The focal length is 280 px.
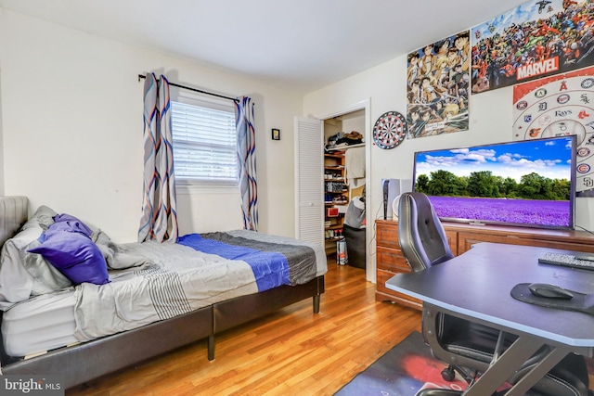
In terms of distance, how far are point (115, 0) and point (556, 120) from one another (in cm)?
350

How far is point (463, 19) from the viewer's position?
246cm

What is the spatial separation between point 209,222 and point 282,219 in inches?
43.5

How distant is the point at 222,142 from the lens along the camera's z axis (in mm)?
3545

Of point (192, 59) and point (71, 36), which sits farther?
point (192, 59)

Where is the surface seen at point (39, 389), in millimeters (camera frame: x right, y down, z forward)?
(-1191, 888, 1293)

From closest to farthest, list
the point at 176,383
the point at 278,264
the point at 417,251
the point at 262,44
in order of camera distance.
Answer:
the point at 417,251 → the point at 176,383 → the point at 278,264 → the point at 262,44

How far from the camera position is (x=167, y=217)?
296 centimetres

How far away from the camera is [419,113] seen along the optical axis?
9.77 feet

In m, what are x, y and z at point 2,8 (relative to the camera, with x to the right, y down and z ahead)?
(-2.40, -1.54, 2.28)

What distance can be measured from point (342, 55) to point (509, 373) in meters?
3.07

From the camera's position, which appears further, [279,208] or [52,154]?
[279,208]

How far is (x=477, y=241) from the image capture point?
2.19 meters

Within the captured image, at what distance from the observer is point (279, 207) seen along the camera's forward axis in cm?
410

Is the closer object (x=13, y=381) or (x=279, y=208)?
(x=13, y=381)

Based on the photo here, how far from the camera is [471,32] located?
2.59 m

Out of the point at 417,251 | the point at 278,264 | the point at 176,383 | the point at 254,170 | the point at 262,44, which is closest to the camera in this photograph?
the point at 417,251

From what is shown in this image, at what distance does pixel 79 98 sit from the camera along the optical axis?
2.61m

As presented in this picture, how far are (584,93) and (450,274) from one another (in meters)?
2.06

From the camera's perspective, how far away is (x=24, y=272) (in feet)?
4.39

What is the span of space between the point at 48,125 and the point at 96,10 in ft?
3.52

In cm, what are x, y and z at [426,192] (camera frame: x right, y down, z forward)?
(128, -6, 277)

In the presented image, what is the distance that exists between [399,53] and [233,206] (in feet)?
8.68
